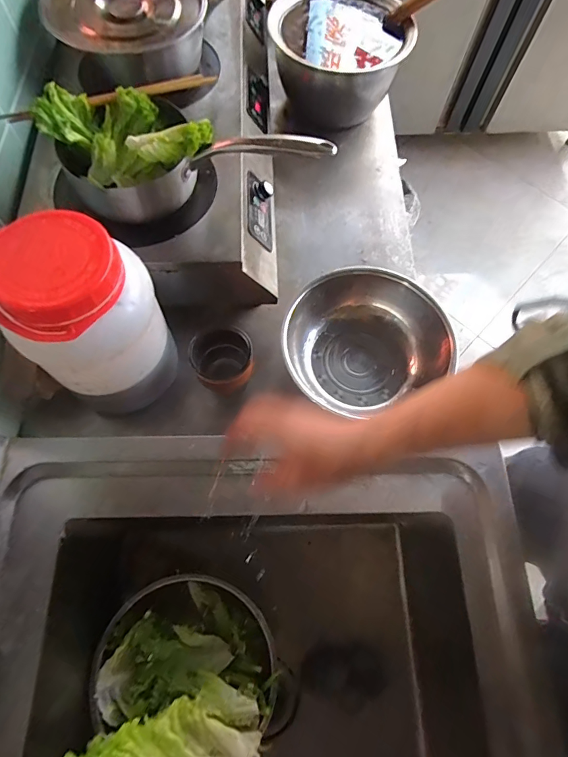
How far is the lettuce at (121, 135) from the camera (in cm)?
57.0
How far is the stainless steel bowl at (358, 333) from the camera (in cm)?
69.6
